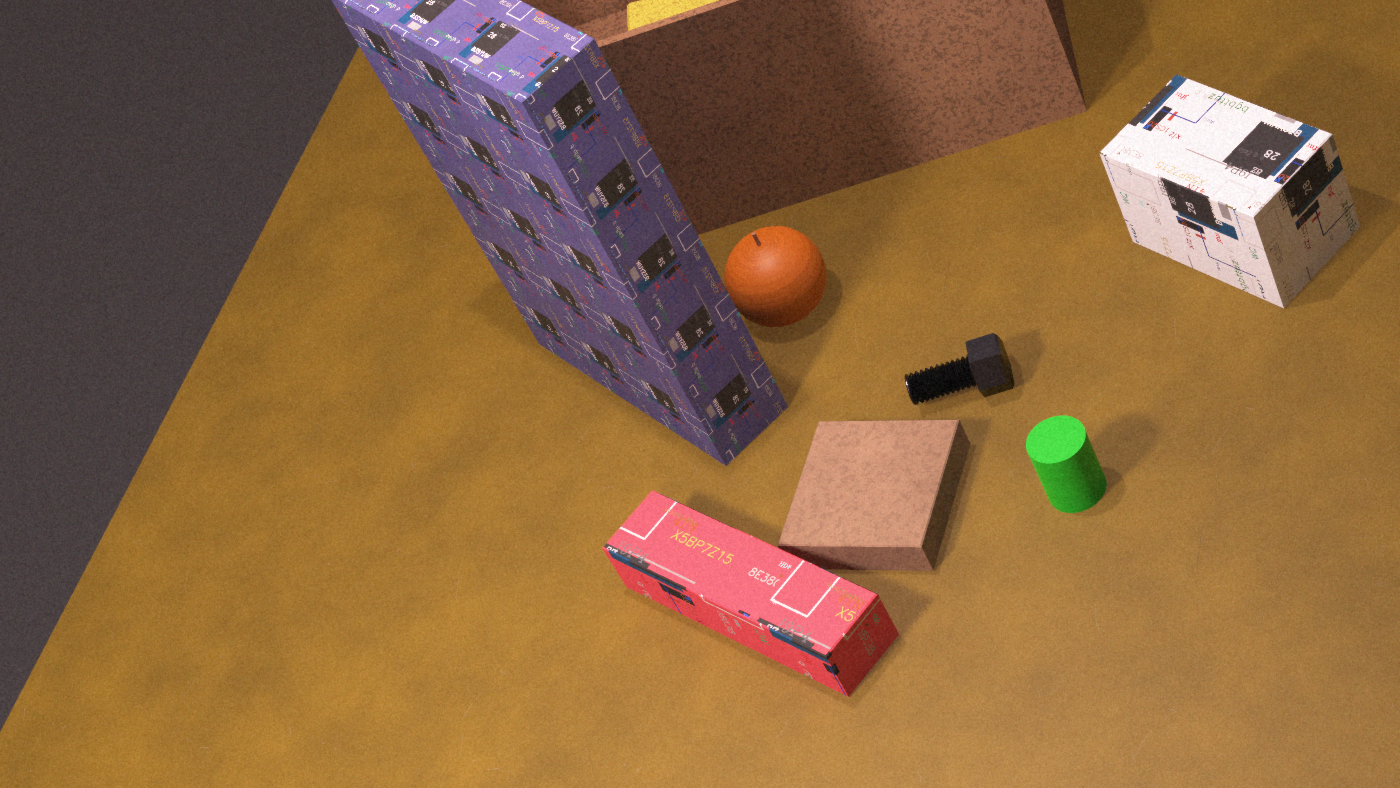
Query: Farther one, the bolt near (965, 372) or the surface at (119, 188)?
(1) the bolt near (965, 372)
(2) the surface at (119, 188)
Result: 2
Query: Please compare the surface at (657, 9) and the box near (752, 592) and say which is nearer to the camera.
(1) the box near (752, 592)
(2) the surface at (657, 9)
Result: 1
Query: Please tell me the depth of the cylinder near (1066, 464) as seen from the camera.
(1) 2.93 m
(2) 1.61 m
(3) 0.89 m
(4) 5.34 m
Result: 2
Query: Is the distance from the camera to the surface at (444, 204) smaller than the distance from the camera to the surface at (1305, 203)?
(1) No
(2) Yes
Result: 1
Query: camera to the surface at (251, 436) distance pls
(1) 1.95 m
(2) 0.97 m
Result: 1
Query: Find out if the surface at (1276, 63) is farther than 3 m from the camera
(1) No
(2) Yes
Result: 1
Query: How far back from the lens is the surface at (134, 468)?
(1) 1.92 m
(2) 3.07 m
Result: 2
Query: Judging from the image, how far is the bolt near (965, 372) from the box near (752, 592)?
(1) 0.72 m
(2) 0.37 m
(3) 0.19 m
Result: 3
